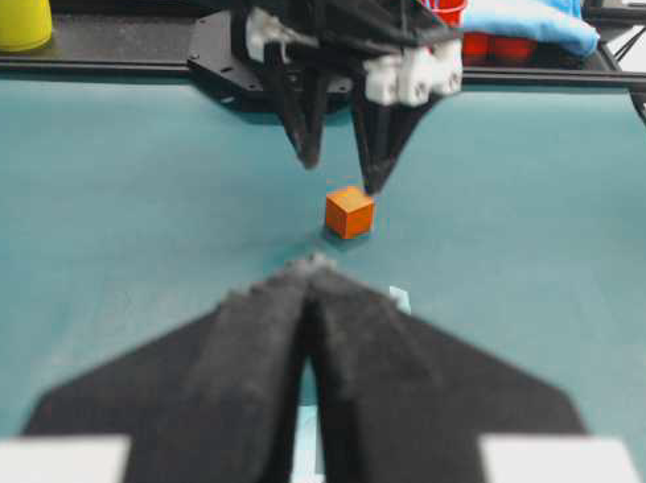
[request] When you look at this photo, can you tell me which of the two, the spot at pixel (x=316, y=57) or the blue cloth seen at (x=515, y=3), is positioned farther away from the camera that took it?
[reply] the blue cloth seen at (x=515, y=3)
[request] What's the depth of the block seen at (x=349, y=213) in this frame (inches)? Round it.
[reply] 21 inches
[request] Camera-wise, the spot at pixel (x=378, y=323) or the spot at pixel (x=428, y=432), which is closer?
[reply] the spot at pixel (x=428, y=432)
